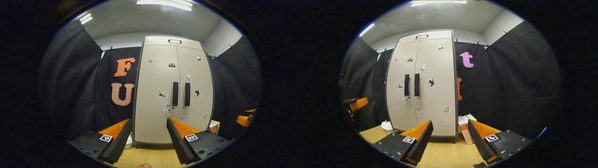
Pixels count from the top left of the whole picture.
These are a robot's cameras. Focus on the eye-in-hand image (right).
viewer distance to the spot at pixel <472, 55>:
1.007 meters.
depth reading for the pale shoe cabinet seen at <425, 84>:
0.431 meters.
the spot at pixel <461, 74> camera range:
0.954 meters.
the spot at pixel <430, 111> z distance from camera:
0.417 meters.
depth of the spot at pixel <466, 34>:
1.607 meters.
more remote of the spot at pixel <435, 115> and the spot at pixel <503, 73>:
The spot at pixel <503, 73>.
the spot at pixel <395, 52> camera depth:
0.463 meters.
